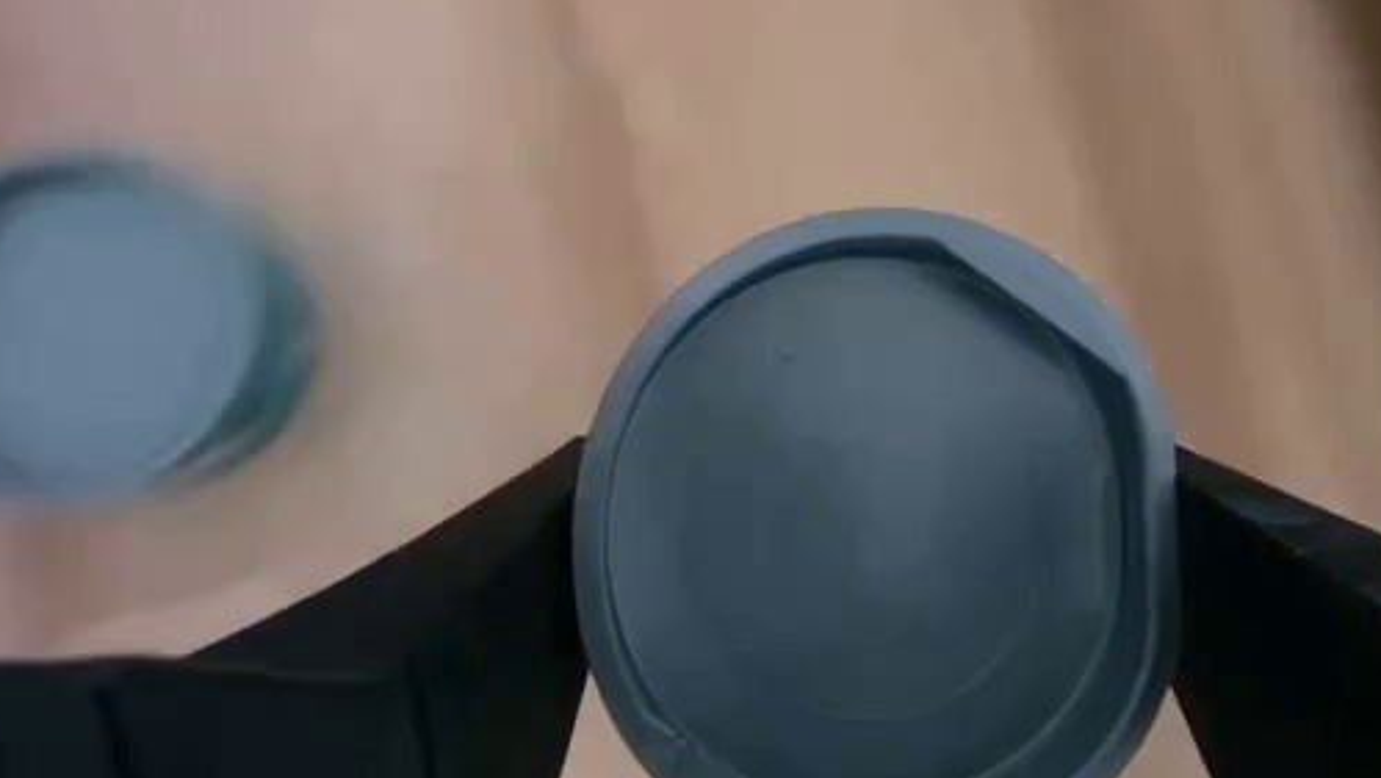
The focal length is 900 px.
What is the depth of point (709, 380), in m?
0.09
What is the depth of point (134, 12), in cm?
19.5
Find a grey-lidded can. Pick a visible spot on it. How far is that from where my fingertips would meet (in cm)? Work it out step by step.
Where the fingertips would meet: pixel (877, 467), depth ≈ 10.9 cm
Grey-lidded can: pixel (112, 297), depth ≈ 15.9 cm
Forward = object depth - fingertip depth = 15.9 - 10.9 = 5.0 cm
Right of the fingertips ≈ -13.3 cm
Down from the fingertips ≈ -2.2 cm
Total distance = sqrt(forward^2 + right^2 + down^2) = sqrt(5.0^2 + (-13.3)^2 + (-2.2)^2) = 14.4 cm
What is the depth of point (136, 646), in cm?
17.9
